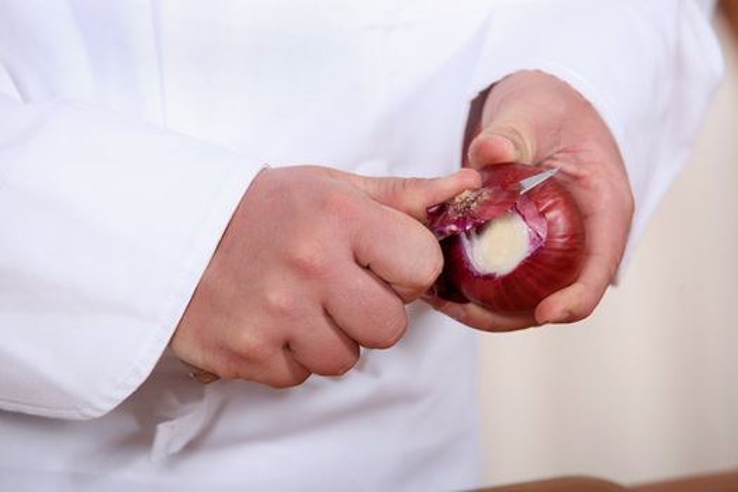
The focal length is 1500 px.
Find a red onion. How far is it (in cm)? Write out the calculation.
Position in the image: (508, 241)
Opposite edges: (436, 281), (578, 211)
Apparent size = sqrt((578 - 436)**2 + (281 - 211)**2) = 158 px
True size ~ 8.0 cm
Distance from the camera = focal length * true size / apparent size = 1500 * 8.0 / 158 = 75.9 cm
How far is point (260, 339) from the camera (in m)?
0.731
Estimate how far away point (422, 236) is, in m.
0.726
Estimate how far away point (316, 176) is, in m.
0.731
